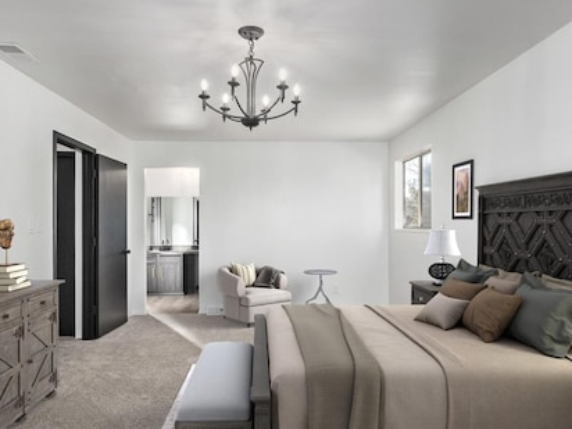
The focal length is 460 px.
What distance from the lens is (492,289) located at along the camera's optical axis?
3235mm

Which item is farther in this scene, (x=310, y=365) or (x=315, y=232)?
(x=315, y=232)

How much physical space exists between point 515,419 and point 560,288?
3.55 ft

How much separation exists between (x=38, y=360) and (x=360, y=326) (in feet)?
7.72

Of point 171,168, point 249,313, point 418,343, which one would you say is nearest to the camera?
point 418,343

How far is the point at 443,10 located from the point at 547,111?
113 centimetres

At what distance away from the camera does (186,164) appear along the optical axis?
23.2 ft

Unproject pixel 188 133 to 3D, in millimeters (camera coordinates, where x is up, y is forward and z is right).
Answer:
(1133, 6520, -1384)

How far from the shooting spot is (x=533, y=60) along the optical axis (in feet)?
11.3

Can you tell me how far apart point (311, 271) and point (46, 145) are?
3.76 m

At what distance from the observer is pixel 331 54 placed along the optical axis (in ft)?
11.5

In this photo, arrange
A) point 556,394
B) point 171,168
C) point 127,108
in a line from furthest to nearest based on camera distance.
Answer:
point 171,168 > point 127,108 > point 556,394

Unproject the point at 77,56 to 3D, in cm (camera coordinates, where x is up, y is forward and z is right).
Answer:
(119, 346, -157)

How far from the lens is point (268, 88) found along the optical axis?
4.33m

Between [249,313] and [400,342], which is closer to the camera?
[400,342]

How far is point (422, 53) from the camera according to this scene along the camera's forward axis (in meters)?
3.53

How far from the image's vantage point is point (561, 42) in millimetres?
3120

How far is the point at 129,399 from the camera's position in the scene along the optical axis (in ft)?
11.6

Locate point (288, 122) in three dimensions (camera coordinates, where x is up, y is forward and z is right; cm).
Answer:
(115, 584, 2)

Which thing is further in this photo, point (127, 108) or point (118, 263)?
point (118, 263)

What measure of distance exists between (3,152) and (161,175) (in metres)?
4.29

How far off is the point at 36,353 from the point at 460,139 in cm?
419

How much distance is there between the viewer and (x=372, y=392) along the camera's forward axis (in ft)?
7.31
